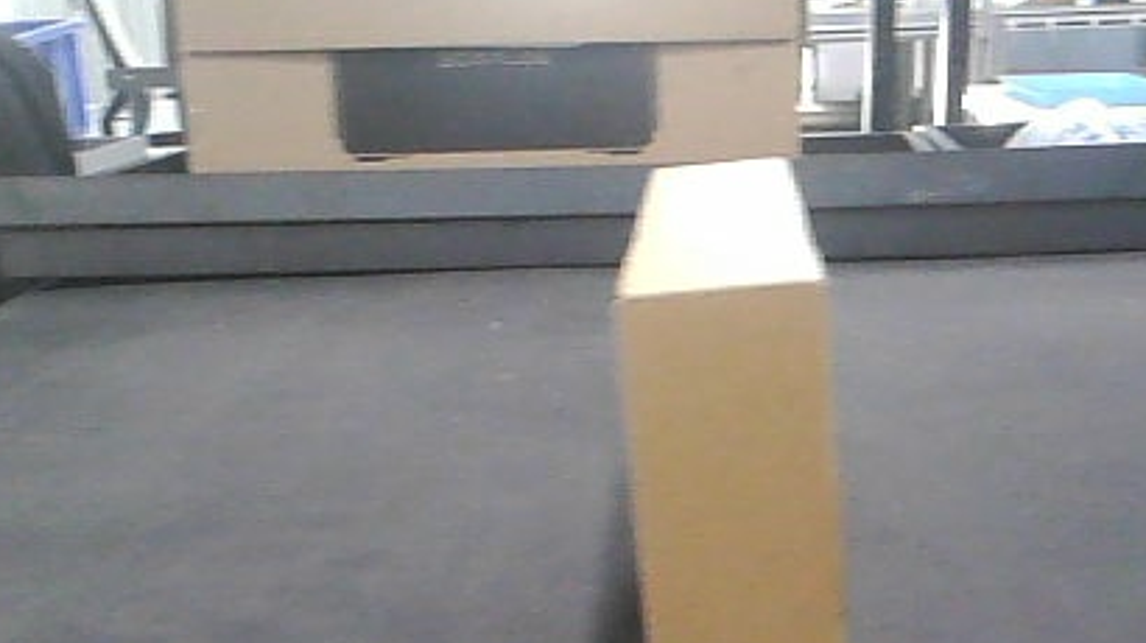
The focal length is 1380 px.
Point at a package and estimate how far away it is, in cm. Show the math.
Pixel: (736, 473)
Opposite edges: (629, 484), (836, 471)
Apparent size = √((836 - 629)² + (484 - 471)²) = 207 px
True size ≈ 5.0 cm
Depth = focal length × true size / apparent size = 1380 × 5.0 / 207 = 33.3 cm
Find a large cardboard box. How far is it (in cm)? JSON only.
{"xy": [490, 12], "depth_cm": 118.4}
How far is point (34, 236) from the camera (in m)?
1.033
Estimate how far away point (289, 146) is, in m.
1.241
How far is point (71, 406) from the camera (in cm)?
76.8
